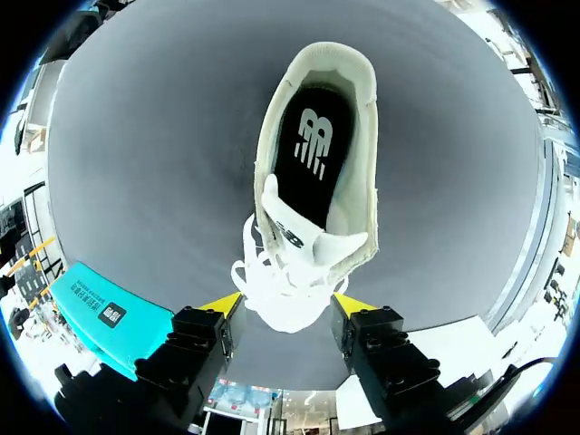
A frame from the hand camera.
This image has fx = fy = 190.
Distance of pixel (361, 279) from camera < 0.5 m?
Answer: yep
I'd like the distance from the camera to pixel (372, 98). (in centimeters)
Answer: 8.7 cm
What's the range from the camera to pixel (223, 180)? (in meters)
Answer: 0.205 m
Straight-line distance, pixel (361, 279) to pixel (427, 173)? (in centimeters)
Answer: 16.7 cm
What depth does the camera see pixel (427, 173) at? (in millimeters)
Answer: 188 mm
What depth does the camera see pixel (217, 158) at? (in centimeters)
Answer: 19.6 cm
